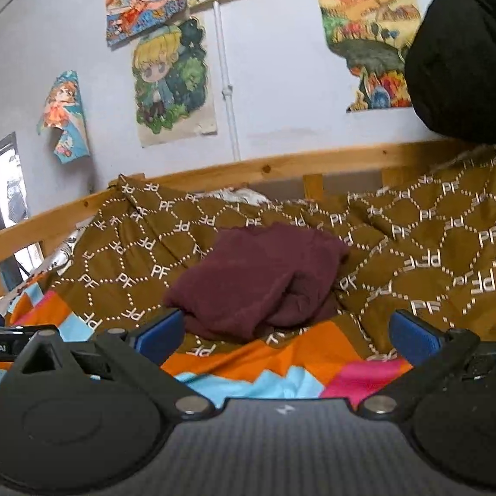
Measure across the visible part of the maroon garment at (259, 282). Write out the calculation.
Physical size ~ 24.0 cm
Edges: (166, 293), (336, 273)
Size in the image = sqrt((336 - 166)**2 + (293 - 273)**2) = 171 px
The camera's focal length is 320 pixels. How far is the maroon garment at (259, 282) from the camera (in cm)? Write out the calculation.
Depth = focal length * physical size / size in the image = 320 * 24.0 / 171 = 44.9 cm
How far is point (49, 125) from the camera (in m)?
0.729
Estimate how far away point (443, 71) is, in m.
0.416
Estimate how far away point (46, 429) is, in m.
0.037
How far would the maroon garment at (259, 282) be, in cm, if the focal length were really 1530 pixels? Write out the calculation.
Depth = focal length * physical size / size in the image = 1530 * 24.0 / 171 = 214.7 cm
